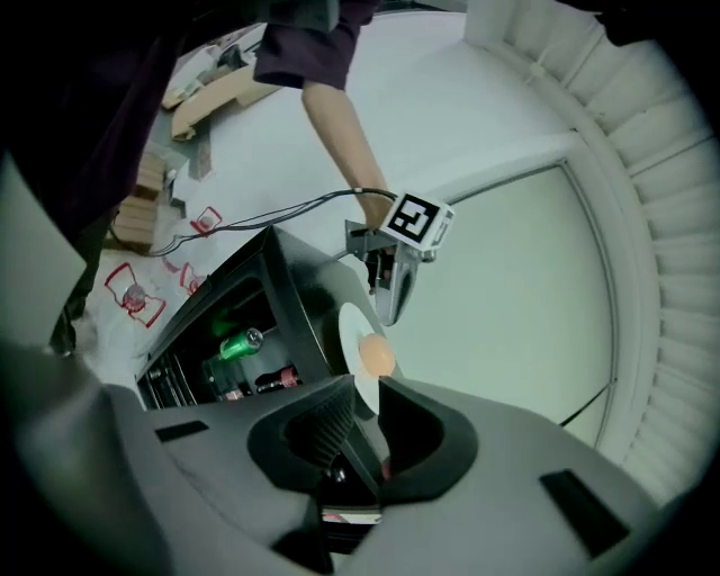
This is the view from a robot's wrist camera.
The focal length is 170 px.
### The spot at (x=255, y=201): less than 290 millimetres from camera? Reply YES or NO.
NO

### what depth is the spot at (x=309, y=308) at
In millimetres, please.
153 millimetres

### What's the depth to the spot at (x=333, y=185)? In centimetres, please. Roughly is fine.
63 centimetres

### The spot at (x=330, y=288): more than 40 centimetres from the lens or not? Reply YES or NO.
NO

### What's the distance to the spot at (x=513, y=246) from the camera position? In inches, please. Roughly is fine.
27 inches

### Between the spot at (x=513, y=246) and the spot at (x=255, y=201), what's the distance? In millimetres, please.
1288 millimetres

